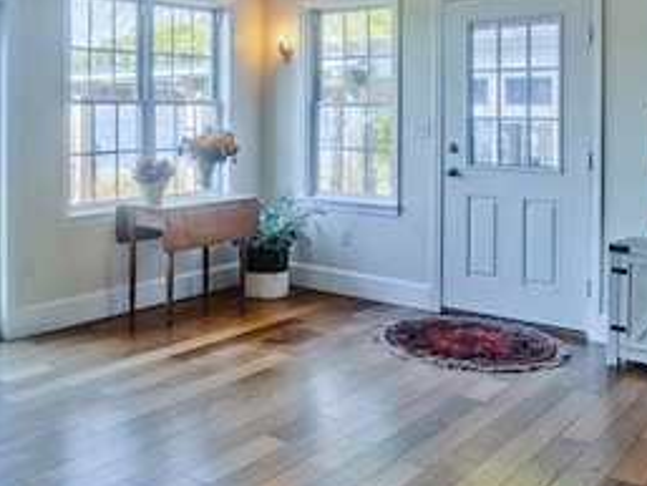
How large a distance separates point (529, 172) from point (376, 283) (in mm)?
1325

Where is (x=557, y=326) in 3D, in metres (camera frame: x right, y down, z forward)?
(1.38, 0.47, 5.43)

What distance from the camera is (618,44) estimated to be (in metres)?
4.96

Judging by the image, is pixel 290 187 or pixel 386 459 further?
pixel 290 187

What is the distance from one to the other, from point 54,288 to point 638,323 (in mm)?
3225

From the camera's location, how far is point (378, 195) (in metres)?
6.00

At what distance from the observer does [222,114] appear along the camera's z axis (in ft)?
19.8

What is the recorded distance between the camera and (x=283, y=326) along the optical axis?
17.4ft

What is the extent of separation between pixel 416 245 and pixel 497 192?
66 cm

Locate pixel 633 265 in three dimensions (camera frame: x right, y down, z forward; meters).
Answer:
(1.56, 0.09, 4.63)

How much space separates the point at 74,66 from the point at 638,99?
10.8 feet

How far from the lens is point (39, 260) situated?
4831 millimetres

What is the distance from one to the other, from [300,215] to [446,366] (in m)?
2.00

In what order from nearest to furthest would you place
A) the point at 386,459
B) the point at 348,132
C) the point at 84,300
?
the point at 386,459
the point at 84,300
the point at 348,132

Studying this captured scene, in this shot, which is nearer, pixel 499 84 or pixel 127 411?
pixel 127 411

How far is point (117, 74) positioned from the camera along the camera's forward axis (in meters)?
5.23

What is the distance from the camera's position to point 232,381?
4.21 meters

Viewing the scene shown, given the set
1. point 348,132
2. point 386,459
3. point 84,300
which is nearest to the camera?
point 386,459

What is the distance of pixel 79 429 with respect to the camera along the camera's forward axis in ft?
11.5

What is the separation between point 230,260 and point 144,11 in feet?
6.35

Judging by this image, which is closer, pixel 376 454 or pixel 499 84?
pixel 376 454

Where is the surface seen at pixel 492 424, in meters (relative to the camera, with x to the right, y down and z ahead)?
(0.70, 0.75, 3.87)

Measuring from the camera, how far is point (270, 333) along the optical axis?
5109 millimetres
